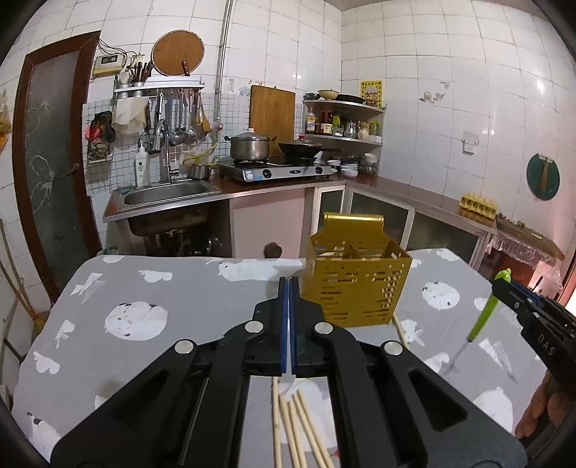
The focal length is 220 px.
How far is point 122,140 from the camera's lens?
3.336 ft

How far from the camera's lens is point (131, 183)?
45.41 inches

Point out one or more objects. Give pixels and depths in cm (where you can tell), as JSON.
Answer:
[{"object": "yellow perforated utensil holder", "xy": [356, 279], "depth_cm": 29.4}, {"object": "sink", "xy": [169, 194]}, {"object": "egg tray", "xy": [478, 203]}, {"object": "fork", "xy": [485, 309]}]

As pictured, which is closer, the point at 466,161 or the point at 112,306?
the point at 112,306

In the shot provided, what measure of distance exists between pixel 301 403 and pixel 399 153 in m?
2.004

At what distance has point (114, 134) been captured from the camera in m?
0.907

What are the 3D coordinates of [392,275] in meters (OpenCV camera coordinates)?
(0.154, 0.068, 0.297)

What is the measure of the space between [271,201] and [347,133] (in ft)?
3.389

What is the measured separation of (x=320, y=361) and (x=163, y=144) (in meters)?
1.433

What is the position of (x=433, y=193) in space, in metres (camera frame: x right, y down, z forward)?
(1.183, -0.291, 1.513)

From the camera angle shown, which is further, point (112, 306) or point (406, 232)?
point (406, 232)

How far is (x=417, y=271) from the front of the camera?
1.558 feet

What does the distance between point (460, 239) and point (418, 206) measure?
34.3cm

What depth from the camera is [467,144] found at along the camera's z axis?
3.977ft

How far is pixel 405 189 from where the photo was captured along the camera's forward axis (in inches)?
58.89

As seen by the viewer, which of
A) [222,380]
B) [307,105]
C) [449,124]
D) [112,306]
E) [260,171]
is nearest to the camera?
[222,380]

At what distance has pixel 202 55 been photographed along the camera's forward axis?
3.578 feet

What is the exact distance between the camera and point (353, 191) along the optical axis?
1.552 m
